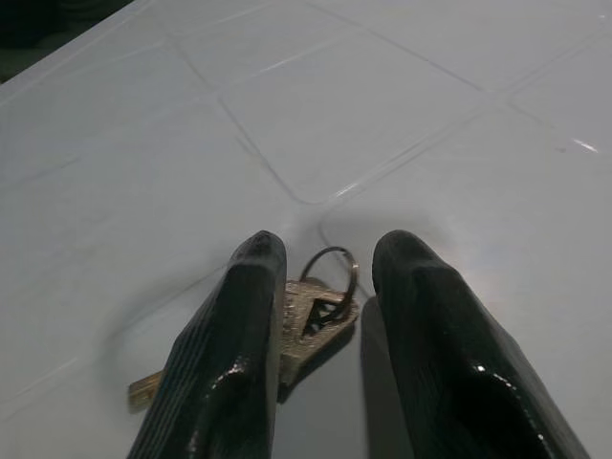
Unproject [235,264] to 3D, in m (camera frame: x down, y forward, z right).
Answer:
(0.008, 0.085, -0.015)

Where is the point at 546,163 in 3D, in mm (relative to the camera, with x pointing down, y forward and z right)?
(-24, 140, 88)

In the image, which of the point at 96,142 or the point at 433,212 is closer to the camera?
the point at 433,212

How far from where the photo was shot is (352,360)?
0.099m

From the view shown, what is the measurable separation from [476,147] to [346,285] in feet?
0.269

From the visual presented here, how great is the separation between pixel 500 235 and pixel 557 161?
47mm

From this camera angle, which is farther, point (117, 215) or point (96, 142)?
point (96, 142)

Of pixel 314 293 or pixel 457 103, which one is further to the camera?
pixel 457 103

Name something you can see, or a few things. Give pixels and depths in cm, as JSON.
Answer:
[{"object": "keys", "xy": [311, 320], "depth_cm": 10.3}]

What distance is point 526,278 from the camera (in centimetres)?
10.7

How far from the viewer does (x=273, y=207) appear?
0.140 metres

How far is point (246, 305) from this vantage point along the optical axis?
0.229ft

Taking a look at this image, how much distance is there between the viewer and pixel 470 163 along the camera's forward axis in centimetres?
14.5

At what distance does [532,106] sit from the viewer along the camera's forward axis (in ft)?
0.547

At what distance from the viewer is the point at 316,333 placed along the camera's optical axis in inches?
3.87

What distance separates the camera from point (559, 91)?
0.173 meters

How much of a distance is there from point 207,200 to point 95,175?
60mm

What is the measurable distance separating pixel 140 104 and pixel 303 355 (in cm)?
18.0
